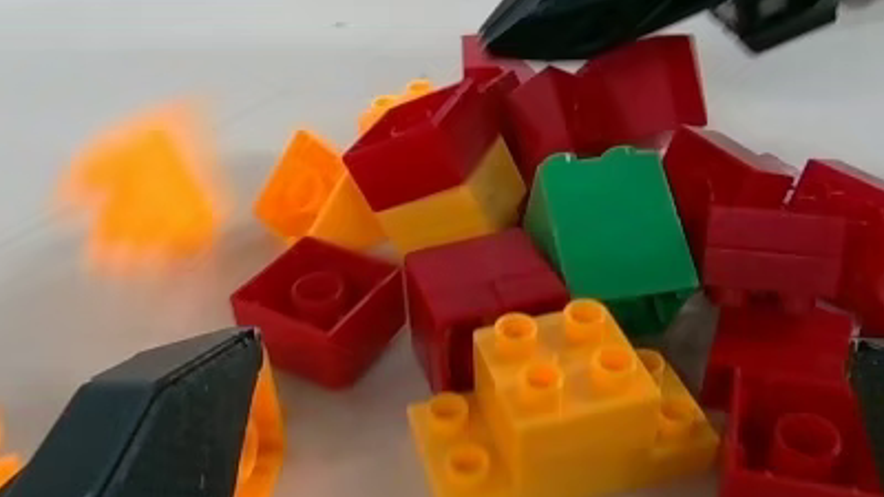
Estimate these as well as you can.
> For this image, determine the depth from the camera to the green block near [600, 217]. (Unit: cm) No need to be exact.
21
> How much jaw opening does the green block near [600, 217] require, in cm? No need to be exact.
3
